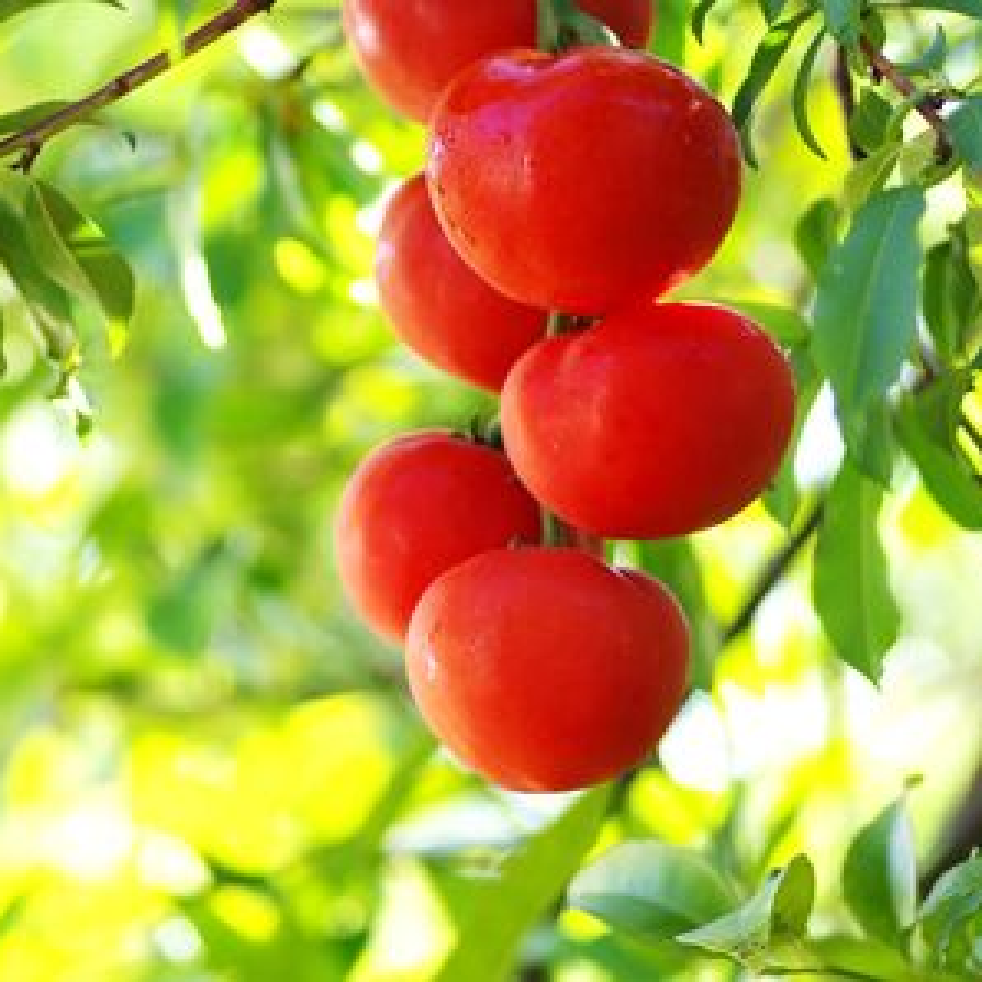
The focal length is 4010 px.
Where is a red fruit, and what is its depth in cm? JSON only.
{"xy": [581, 176], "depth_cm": 94.8}
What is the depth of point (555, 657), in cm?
98.1
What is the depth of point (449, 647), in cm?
98.3
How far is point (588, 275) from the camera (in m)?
0.956
